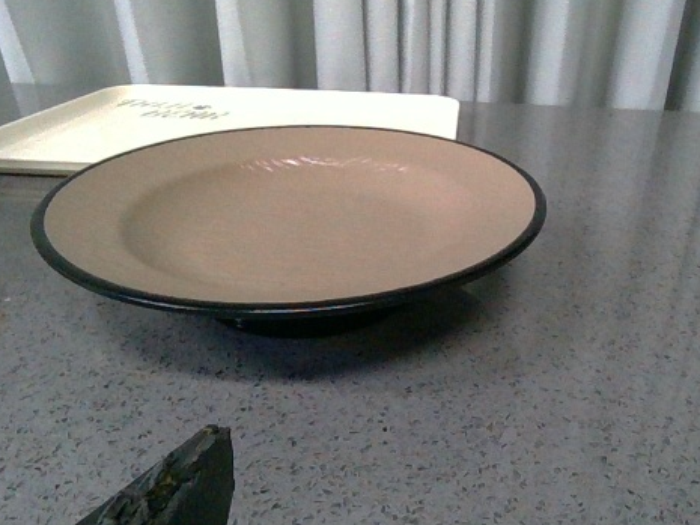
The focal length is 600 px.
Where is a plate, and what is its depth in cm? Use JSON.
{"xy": [286, 211], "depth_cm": 32.7}
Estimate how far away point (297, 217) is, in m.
0.324
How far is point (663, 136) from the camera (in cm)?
58.7
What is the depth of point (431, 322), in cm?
27.5
